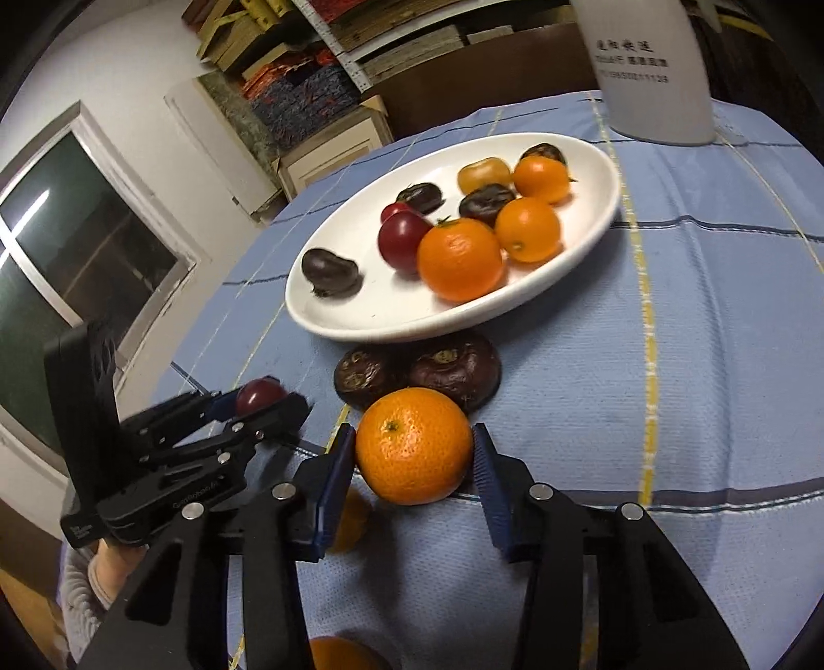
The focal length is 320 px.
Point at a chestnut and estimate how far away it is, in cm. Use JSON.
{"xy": [459, 366], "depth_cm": 13.7}
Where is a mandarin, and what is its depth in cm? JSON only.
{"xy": [413, 442], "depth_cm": 10.4}
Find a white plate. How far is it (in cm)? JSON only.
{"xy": [393, 308], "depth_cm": 19.7}
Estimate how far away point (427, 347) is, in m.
0.153
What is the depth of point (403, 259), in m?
0.185
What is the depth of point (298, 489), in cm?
7.4
